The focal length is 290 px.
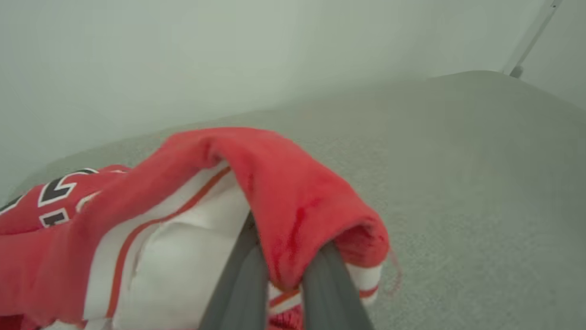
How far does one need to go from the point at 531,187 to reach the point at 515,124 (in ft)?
0.498

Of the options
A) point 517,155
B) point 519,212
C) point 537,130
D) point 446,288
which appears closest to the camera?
point 446,288

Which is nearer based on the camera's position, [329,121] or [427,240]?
[427,240]

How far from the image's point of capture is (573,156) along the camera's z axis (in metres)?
0.426

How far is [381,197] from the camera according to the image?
28.9cm

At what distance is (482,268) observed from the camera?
0.840ft

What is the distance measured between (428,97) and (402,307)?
352 millimetres

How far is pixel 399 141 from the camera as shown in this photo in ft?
1.188

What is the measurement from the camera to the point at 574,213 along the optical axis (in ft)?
1.101

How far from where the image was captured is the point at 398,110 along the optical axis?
0.417m

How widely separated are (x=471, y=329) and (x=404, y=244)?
0.072 metres

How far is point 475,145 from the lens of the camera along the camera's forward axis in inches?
15.41

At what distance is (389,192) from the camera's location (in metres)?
0.296

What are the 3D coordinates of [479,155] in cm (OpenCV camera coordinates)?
(23.1, -1.2, 37.7)

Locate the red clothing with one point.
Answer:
[274,186]

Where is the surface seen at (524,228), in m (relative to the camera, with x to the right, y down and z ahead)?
(0.230, 0.063, 0.301)

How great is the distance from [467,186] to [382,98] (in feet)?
0.553

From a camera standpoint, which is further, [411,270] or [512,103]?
[512,103]

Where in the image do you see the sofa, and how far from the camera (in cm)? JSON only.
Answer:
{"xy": [487, 186], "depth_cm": 33.6}
